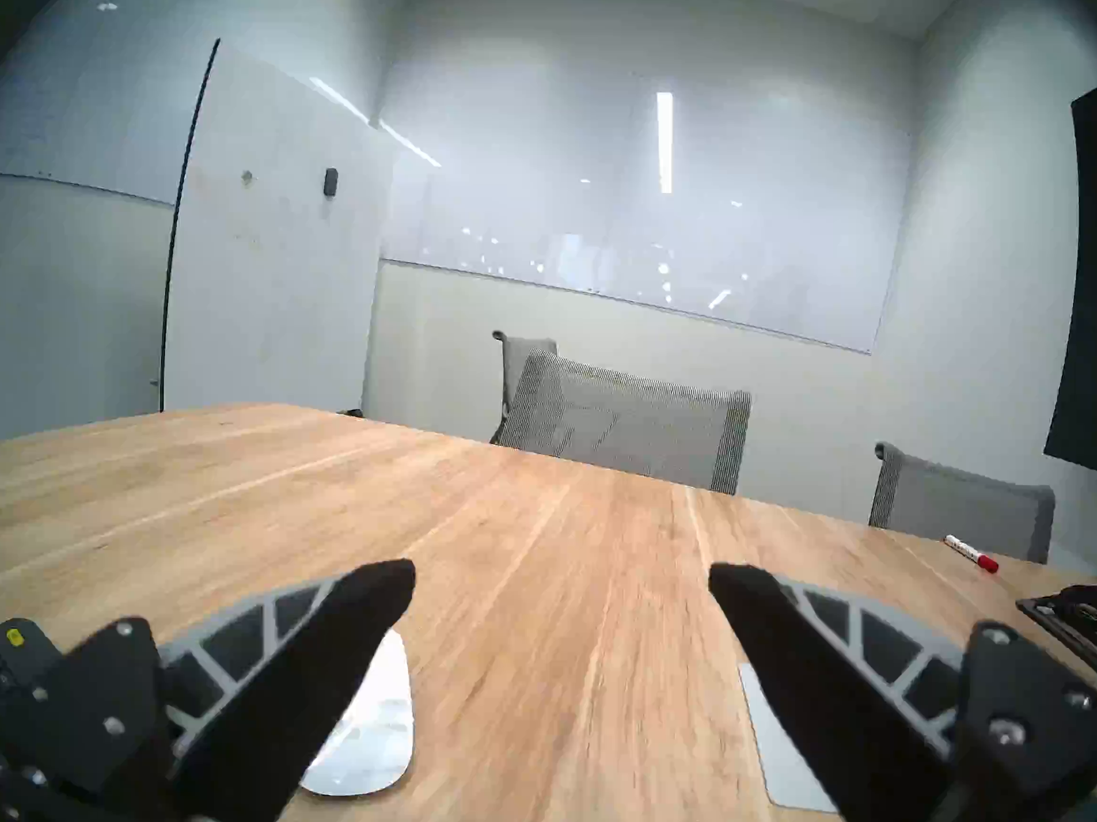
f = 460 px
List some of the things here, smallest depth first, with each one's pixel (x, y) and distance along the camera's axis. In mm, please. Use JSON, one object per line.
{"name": "white computer mouse", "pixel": [370, 747], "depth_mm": 181}
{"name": "white trackpad", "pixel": [789, 781], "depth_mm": 211}
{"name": "gray mesh chair", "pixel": [914, 495], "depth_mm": 803}
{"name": "gray mesh chair", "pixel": [560, 407], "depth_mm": 921}
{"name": "gray mesh chair", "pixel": [515, 351], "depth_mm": 1649}
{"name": "white whiteboard", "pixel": [282, 208], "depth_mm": 1787}

